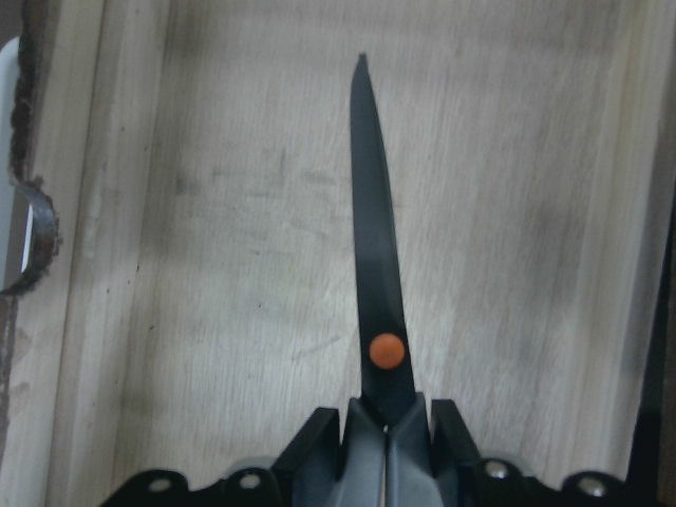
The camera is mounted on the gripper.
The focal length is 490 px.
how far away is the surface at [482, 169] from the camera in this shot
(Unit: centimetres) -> I'd say 22.9 centimetres.
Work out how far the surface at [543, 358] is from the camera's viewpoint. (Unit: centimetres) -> The camera is 23.0 centimetres from the surface at [543, 358].
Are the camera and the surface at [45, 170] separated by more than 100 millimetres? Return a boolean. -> true
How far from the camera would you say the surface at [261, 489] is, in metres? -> Close to 0.104 metres.
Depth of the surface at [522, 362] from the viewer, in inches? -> I'd estimate 9.1 inches.
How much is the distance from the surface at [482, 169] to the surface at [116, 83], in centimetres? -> I get 16.6 centimetres.
